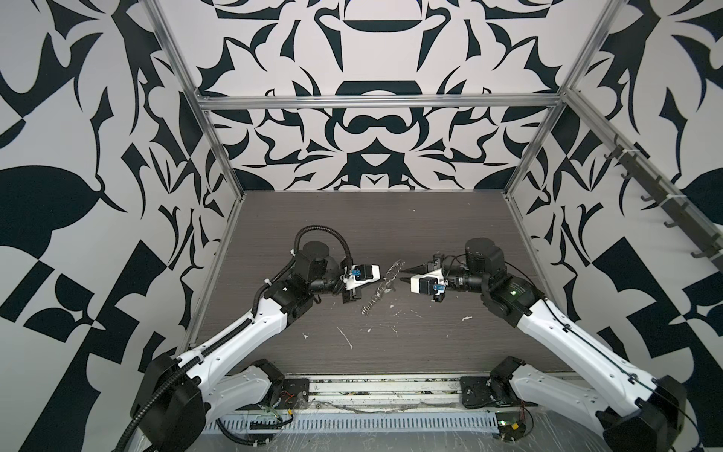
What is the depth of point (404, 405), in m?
0.742
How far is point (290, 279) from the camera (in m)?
0.613
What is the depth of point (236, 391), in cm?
54.9
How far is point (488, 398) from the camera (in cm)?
74.2
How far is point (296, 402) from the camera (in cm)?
73.4
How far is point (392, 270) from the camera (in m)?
0.729
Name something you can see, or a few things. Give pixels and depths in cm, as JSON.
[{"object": "white slotted cable duct", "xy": [356, 422], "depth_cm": 71.7}]
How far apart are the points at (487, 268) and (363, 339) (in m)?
0.466
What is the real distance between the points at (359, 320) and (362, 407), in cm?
22.9
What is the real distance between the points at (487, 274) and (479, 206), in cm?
72.6
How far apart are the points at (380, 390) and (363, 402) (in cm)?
5.4
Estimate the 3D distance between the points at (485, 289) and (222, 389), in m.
0.529
